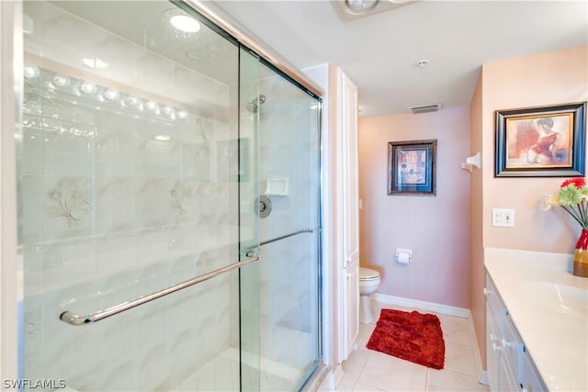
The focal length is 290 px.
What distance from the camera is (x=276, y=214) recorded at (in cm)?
199

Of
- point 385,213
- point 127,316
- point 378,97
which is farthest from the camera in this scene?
point 385,213

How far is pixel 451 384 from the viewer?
6.48 feet

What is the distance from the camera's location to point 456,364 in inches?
85.5

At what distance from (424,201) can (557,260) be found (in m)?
1.42

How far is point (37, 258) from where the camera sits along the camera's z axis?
1260mm

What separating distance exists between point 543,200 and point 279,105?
1735mm

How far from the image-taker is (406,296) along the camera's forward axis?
321 centimetres

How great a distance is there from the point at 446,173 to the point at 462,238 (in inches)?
26.6

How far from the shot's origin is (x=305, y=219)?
210 cm

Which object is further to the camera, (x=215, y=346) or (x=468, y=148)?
(x=468, y=148)

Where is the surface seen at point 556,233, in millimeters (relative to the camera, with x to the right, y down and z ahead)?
(1567, 225, 1741)

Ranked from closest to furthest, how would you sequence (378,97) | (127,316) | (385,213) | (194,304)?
1. (127,316)
2. (194,304)
3. (378,97)
4. (385,213)

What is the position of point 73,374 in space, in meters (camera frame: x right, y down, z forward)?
(-1.06, 0.86, 1.40)

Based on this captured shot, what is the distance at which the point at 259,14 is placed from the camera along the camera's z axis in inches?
54.5

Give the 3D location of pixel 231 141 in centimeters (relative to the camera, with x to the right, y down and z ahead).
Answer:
(-41, -36, 195)

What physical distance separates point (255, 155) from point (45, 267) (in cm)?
115

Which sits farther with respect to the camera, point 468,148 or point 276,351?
point 468,148

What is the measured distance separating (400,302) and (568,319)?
227cm

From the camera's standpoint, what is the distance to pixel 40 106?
49.8 inches

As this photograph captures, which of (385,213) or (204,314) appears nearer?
(204,314)

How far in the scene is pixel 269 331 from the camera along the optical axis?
198cm

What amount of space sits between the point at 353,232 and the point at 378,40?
1321 millimetres
